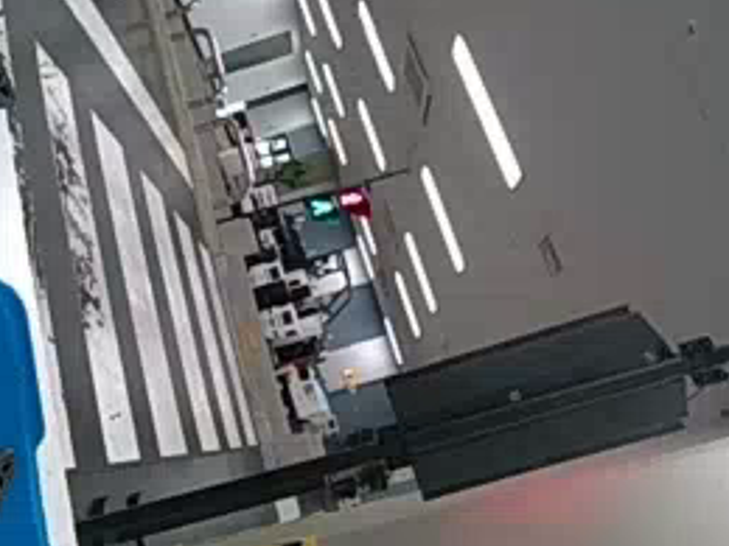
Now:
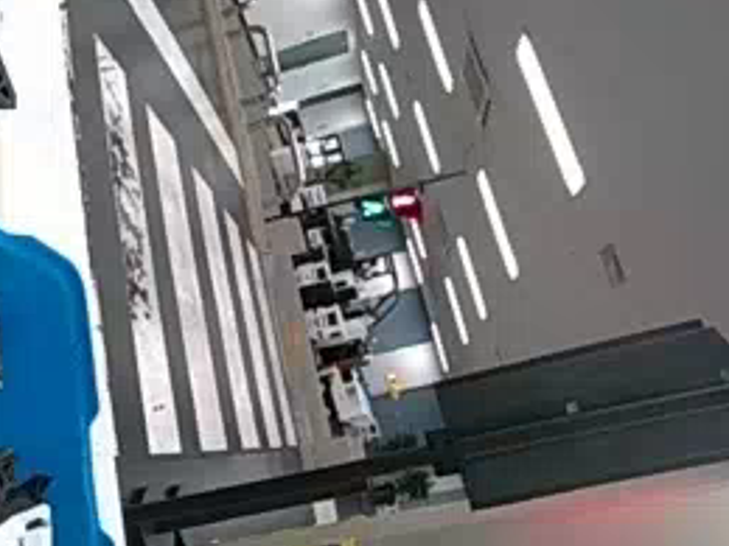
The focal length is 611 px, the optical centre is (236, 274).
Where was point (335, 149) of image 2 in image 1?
[283, 149]
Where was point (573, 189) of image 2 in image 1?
[511, 183]
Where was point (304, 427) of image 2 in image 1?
[263, 426]
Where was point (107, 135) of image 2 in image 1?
[52, 143]
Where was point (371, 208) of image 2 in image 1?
[321, 207]
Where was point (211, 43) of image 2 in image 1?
[155, 46]
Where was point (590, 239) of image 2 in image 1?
[528, 231]
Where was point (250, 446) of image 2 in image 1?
[210, 449]
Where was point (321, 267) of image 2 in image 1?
[274, 267]
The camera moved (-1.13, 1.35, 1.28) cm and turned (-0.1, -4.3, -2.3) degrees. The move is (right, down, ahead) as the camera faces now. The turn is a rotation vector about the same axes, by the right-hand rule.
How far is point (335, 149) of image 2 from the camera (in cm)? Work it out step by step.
In image 1: (283, 149)
Lens distortion: small
Corrected for the turn = (283, 149) rotated by (0.1, 4.3, 2.3) degrees = (335, 150)
Shift in y = 150 - 149 = 1 px, too small to triangulate
Depth ~ 890.0 cm
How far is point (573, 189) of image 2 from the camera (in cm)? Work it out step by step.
In image 1: (511, 183)
Lens distortion: small
Corrected for the turn = (511, 183) rotated by (0.1, 4.3, 2.3) degrees = (572, 191)
Shift in y = 191 - 189 = 2 px, too small to triangulate
Depth ~ 431.6 cm
